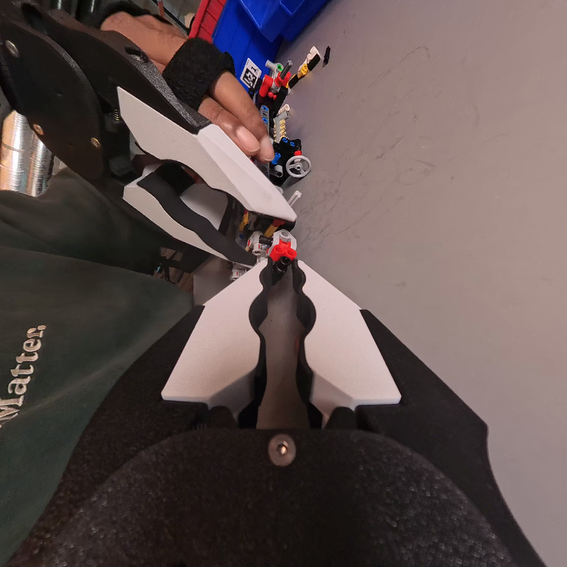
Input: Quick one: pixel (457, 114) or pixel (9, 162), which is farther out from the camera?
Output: pixel (9, 162)
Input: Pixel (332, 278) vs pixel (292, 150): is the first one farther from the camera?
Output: no
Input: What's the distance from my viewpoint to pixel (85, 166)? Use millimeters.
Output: 149
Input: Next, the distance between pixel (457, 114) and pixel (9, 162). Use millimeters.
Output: 7072
